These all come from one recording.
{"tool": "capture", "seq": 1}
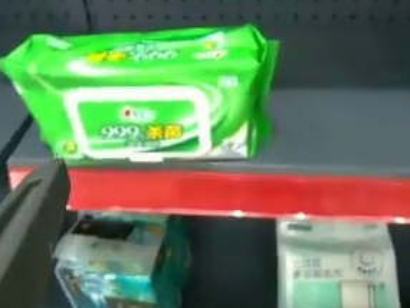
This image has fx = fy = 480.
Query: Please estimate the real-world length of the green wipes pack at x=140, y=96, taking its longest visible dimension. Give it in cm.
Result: The longest side of the green wipes pack at x=140, y=96 is approximately 20 cm.
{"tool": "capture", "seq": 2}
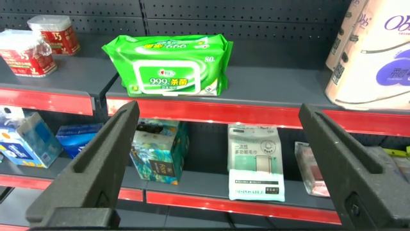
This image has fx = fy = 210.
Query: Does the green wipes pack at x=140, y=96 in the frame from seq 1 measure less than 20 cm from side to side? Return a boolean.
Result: true
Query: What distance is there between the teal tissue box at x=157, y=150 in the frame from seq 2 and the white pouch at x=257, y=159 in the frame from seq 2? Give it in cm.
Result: A string stretched from the teal tissue box at x=157, y=150 in the frame from seq 2 to the white pouch at x=257, y=159 in the frame from seq 2 would measure 32 cm.
